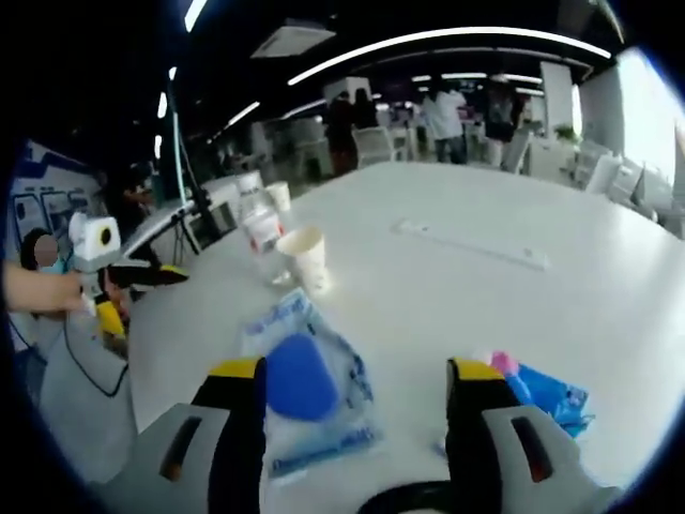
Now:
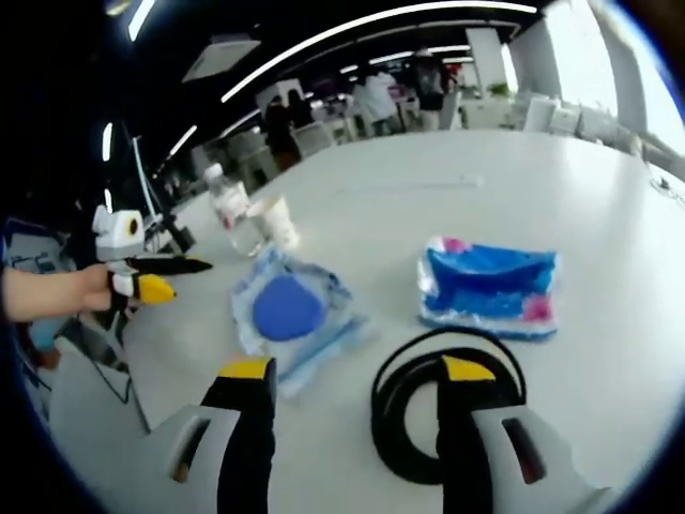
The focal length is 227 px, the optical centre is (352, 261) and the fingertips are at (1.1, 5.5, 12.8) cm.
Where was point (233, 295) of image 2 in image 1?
[245, 333]
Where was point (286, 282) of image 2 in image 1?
[306, 344]
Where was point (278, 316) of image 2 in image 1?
[289, 386]
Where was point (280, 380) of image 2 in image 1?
[273, 467]
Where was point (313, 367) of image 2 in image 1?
[310, 471]
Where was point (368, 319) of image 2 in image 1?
[383, 435]
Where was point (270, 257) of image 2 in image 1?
[294, 305]
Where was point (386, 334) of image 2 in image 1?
[397, 458]
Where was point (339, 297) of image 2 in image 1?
[359, 392]
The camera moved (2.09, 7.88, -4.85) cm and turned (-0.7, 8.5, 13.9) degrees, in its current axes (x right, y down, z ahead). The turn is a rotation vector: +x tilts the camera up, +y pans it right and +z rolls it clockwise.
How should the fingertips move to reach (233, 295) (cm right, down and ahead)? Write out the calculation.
Same point in image 1: (245, 333)
Lens distortion: too large to triangulate
Depth by eye ≈ 29.2 cm
Right of the camera ≈ -17.1 cm
Down from the camera ≈ 4.9 cm
From the fingertips = (right, down, depth) - fingertips = (-17.1, 4.9, 29.2) - (1.1, 5.5, 12.8) = (-18.2, -0.6, 16.4) cm
Between the fingers? no
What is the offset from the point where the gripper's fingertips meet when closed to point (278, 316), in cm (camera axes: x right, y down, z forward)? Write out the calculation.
Same point in image 1: (289, 386)
Lens distortion: too large to triangulate
Depth by eye ≈ 23.1 cm
Right of the camera ≈ -8.0 cm
Down from the camera ≈ 6.0 cm
From the fingertips = (right, down, depth) - fingertips = (-8.0, 6.0, 23.1) - (1.1, 5.5, 12.8) = (-9.1, 0.5, 10.3) cm
Between the fingers? no
